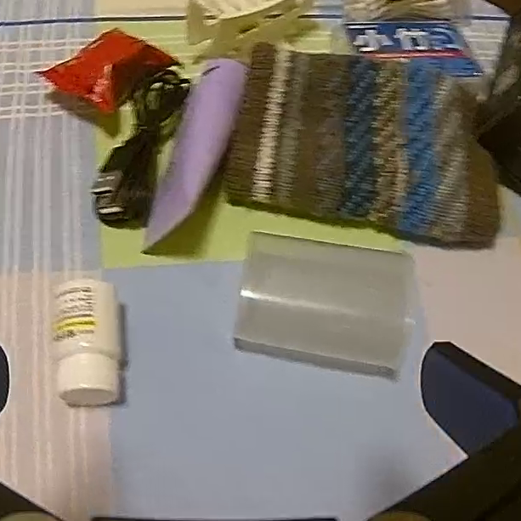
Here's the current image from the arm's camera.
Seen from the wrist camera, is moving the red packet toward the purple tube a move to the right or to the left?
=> right
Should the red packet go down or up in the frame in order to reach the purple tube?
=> down
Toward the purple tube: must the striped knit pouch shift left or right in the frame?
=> left
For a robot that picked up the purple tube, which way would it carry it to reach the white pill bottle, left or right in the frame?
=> left
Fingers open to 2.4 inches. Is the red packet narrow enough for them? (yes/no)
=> yes
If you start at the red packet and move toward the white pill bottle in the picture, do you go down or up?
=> down
